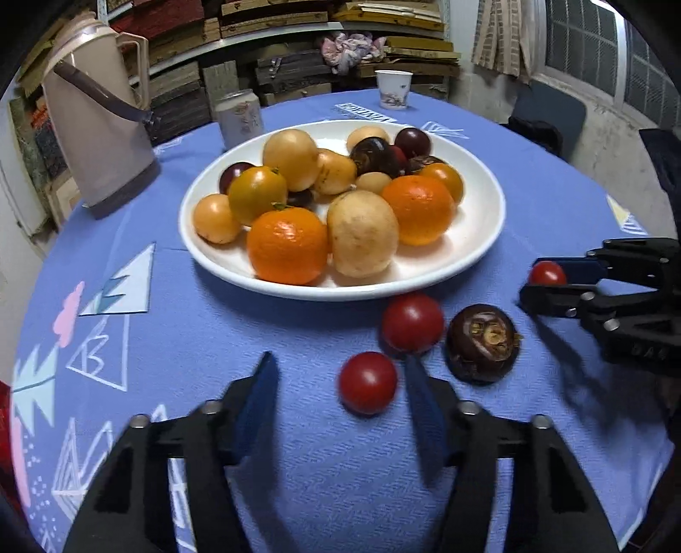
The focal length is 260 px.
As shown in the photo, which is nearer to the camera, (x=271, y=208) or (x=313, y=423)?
(x=313, y=423)

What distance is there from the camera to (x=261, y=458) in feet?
0.32

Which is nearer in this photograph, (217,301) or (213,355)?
(213,355)

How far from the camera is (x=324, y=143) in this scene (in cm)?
26.5

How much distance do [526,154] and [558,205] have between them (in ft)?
0.48

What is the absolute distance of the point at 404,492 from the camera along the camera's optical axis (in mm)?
86

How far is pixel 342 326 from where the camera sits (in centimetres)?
14.1

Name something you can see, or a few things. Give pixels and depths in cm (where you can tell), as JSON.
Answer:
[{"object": "dark brown fruit", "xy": [483, 343], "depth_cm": 10.6}, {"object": "paper cup", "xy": [394, 88], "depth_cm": 38.7}, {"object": "beige thermos jug", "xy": [96, 132]}, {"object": "drink can", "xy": [238, 117], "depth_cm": 27.8}, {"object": "white plate", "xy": [477, 251], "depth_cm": 12.3}]

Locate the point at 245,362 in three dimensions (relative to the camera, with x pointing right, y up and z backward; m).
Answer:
(-0.052, -0.039, -0.130)

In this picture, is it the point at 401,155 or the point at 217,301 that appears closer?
the point at 217,301

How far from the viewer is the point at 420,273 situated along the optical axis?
0.490 ft

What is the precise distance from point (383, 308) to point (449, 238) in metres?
0.07

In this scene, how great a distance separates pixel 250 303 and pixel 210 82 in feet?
4.42

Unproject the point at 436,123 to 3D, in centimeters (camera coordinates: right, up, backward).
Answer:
(16.1, 28.3, -36.0)

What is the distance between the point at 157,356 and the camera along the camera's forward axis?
0.436 feet

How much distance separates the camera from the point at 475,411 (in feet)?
0.23

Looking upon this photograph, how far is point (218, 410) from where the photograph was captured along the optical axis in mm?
71
